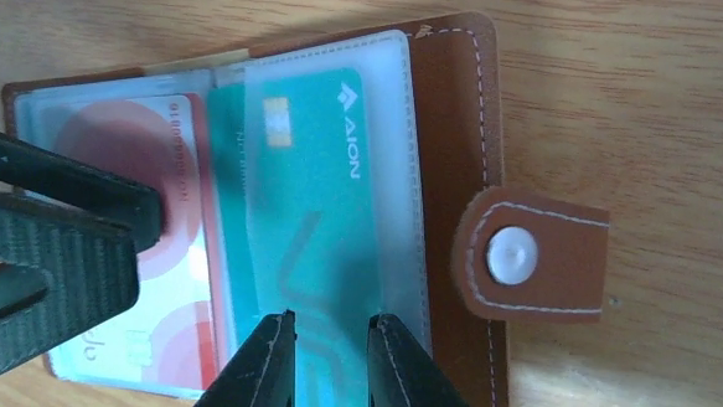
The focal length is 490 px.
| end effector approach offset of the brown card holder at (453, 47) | 0.019 m |
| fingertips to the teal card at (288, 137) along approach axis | 0.026 m |
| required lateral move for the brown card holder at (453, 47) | Right |
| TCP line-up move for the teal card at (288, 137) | Left 0.009 m, up 0.032 m |
